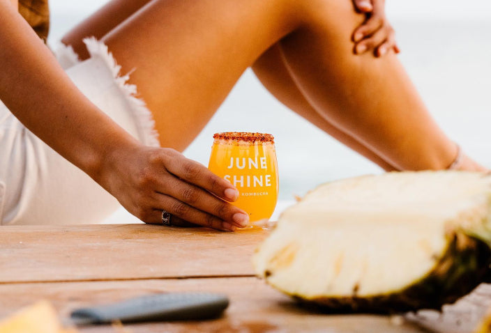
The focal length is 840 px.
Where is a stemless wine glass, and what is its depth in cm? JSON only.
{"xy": [248, 171], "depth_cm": 93.3}
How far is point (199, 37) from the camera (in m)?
1.12
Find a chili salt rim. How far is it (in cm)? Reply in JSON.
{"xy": [245, 136], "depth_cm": 93.7}
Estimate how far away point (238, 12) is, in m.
1.13
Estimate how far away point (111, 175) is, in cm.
97.5
